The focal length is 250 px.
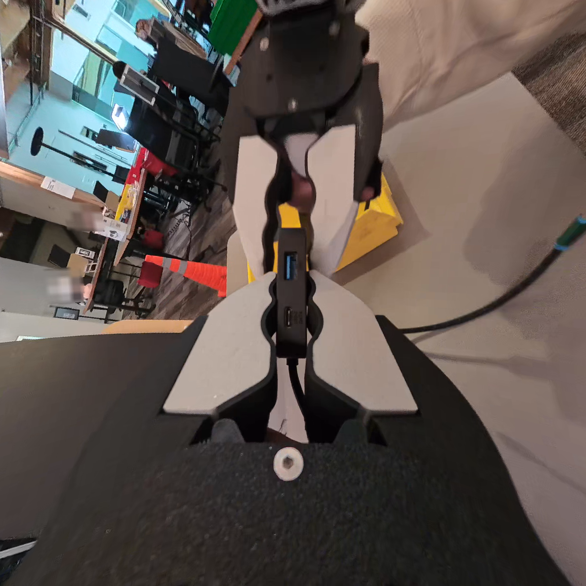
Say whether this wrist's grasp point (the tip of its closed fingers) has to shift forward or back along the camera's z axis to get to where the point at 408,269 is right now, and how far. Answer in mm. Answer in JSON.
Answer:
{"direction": "forward", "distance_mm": 227}

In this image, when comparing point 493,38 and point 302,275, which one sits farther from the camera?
point 493,38

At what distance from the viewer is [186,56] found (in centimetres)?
171.9

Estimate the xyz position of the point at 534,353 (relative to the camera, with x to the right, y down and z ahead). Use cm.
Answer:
(24.7, 6.2, 25.2)

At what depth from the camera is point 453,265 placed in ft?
1.072

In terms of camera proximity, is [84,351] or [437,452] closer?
[437,452]

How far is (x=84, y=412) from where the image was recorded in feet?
1.351

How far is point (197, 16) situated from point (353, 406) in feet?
22.319

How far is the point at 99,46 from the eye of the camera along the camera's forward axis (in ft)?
15.487

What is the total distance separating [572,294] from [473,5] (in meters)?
0.261

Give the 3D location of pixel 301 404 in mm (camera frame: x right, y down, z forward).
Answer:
(4, 55, 120)

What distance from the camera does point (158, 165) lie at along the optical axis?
262.2 cm

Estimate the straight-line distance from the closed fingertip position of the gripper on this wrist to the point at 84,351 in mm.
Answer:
504

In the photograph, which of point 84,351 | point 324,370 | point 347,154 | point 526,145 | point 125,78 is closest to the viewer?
point 324,370

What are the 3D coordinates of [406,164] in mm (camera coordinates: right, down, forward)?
(192, -216, 415)

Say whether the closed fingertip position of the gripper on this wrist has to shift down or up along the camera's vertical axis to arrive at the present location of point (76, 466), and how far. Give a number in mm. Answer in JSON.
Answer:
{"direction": "down", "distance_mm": 47}

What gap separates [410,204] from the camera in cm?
39.3

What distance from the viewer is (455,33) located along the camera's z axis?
18.1 cm

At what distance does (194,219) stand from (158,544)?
397.0cm

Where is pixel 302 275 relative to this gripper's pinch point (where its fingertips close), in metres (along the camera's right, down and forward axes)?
(0.006, 0.002, -0.037)

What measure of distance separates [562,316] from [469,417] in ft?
0.946

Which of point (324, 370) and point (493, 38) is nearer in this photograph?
point (324, 370)

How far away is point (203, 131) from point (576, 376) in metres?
4.525

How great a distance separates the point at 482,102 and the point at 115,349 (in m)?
0.711

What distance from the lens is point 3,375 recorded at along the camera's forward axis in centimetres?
43.7

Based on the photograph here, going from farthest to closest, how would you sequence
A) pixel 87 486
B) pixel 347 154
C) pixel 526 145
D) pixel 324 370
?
pixel 526 145 > pixel 347 154 > pixel 324 370 > pixel 87 486

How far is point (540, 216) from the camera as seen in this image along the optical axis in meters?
0.273
